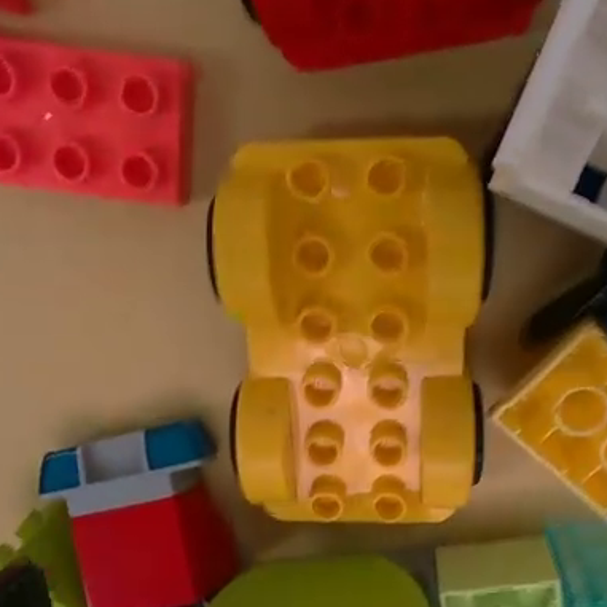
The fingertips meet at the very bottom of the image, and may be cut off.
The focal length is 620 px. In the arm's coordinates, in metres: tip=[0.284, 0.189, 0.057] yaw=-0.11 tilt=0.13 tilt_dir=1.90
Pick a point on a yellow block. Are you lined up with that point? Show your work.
Yellow block: pixel (591, 416)
Spot straight below the gripper: (364, 422)
Gap right in the picture ≈ 0.054 m
Gap up in the picture ≈ 0.003 m
Picture right, in the arm's axes = (cos(yaw), sin(yaw)) = (cos(-0.11), sin(-0.11)) = (0.994, -0.110)
Picture up, in the arm's axes = (-sin(yaw), cos(yaw)) = (0.110, 0.994)
Move = gap right × picture right + gap up × picture up = 0.054 × (0.994, -0.110) + 0.003 × (0.110, 0.994) = (0.054, -0.003) m
Target = tip + move = (0.284, 0.189) + (0.054, -0.003) = (0.338, 0.186) m
Length of the move = √(0.054² + (-0.003)²) = 0.054 m
Lined up (within 0.02 m)? 0.054 ≥ 0.02, so no
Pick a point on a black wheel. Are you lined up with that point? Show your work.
Black wheel: pixel (478, 394)
Spot straight below the gripper: (364, 422)
Gap right in the picture ≈ 0.027 m
Gap up in the picture ≈ 0.007 m
Picture right, in the arm's axes = (cos(yaw), sin(yaw)) = (cos(-0.11), sin(-0.11)) = (0.994, -0.110)
Picture up, in the arm's axes = (-sin(yaw), cos(yaw)) = (0.110, 0.994)
Move = gap right × picture right + gap up × picture up = 0.027 × (0.994, -0.110) + 0.007 × (0.110, 0.994) = (0.028, 0.004) m
Target = tip + move = (0.284, 0.189) + (0.028, 0.004) = (0.312, 0.193) m
Length of the move = √(0.028² + 0.004²) = 0.028 m
Lined up (within 0.02 m)? 0.028 ≥ 0.02, so no
